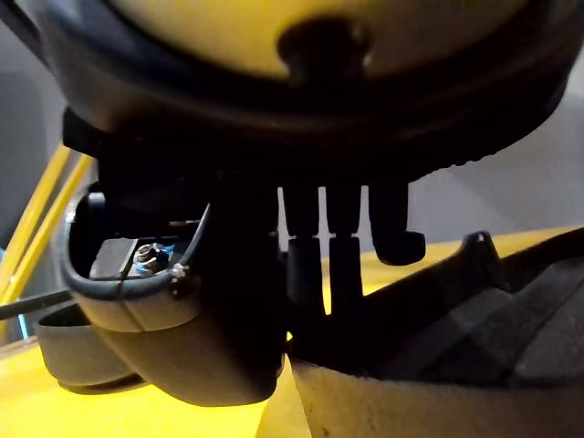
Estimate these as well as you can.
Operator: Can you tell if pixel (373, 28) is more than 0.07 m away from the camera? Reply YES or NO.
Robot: NO.
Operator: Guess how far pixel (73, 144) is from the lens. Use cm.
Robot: Roughly 7.9 cm.
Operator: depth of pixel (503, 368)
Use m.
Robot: Roughly 0.047 m.
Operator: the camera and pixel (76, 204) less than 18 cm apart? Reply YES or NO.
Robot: YES.
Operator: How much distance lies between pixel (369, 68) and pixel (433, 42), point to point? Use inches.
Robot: Roughly 0.5 in.
